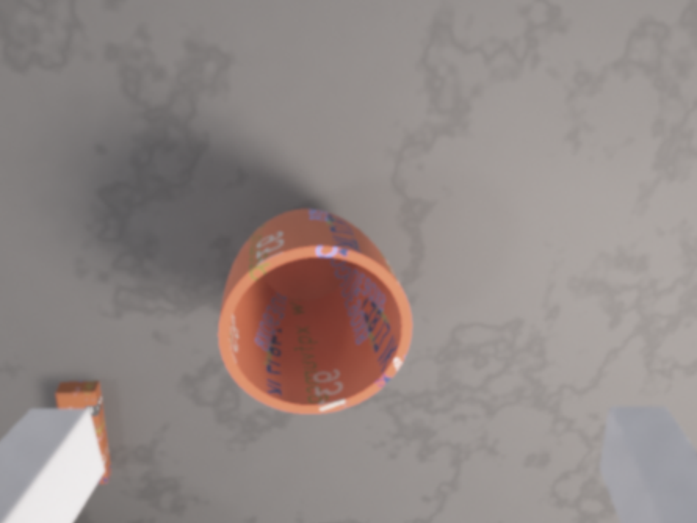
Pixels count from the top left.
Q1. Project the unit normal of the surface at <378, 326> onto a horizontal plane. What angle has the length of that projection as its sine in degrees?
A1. roughly 85°

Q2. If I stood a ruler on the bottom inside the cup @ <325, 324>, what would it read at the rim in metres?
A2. roughly 0.065 m

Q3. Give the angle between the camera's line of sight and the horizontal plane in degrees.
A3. roughly 66°

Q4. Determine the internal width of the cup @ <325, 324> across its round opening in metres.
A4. roughly 0.058 m

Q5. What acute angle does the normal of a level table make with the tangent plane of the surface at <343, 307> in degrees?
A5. roughly 17°

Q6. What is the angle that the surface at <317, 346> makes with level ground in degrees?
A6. roughly 81°

